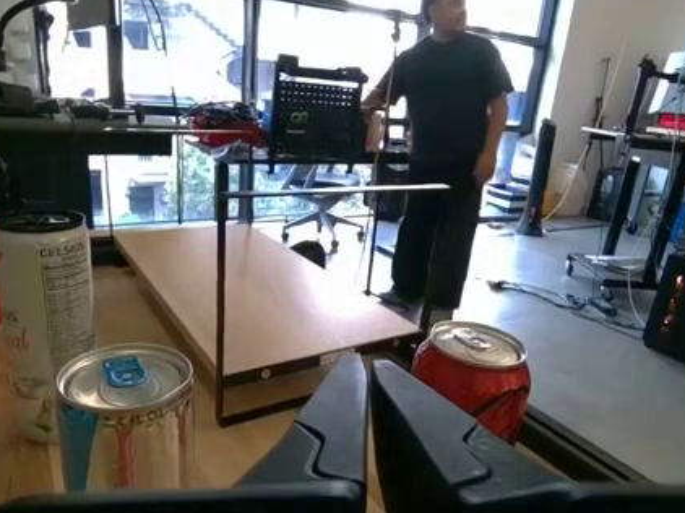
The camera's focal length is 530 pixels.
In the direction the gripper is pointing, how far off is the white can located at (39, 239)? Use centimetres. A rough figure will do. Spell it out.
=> twenty-one centimetres
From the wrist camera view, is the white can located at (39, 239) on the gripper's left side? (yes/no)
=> yes
